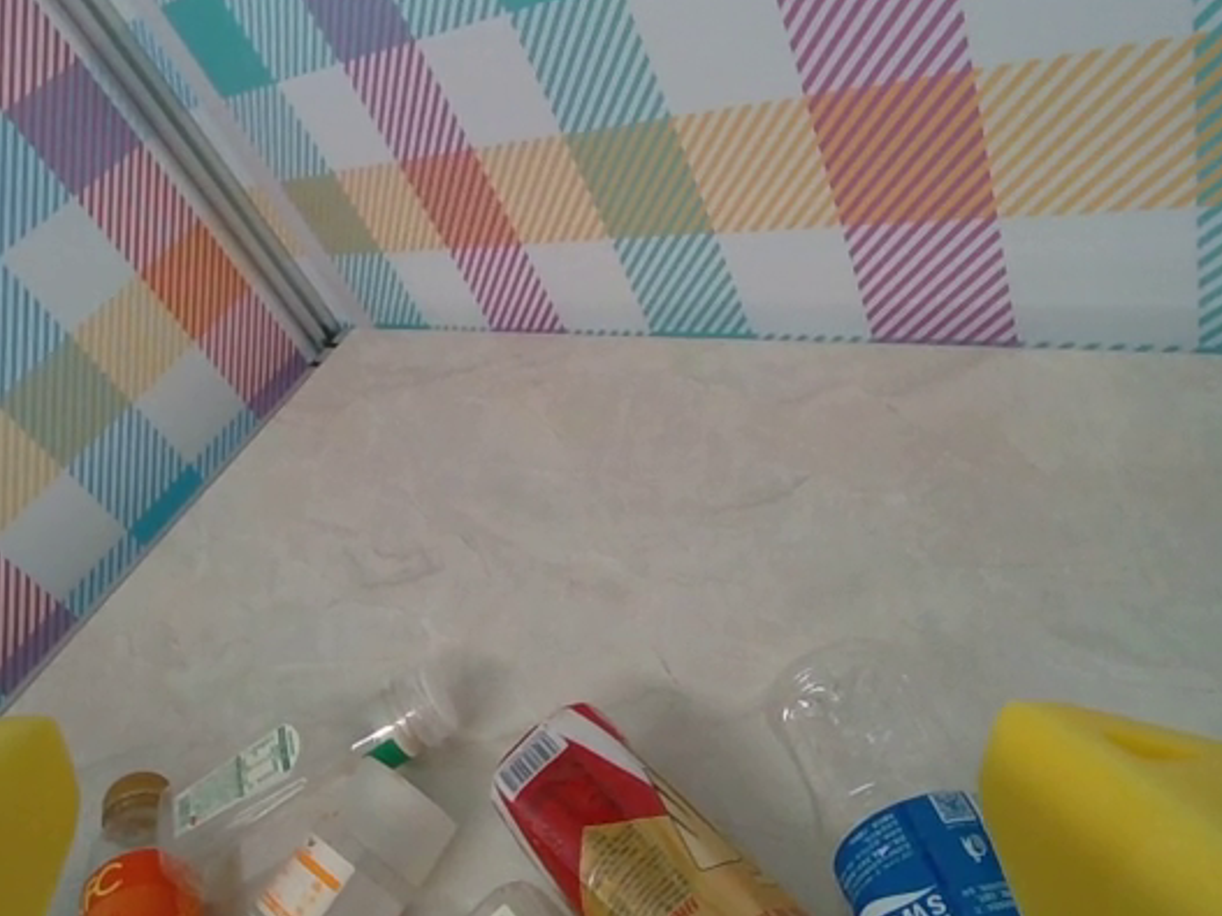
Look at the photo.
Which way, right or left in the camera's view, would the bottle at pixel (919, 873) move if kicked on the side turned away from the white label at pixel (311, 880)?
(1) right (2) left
2
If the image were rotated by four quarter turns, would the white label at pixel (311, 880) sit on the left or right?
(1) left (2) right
1
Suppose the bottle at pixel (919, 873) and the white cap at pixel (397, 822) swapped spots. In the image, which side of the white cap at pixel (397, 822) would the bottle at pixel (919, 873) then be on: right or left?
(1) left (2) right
1
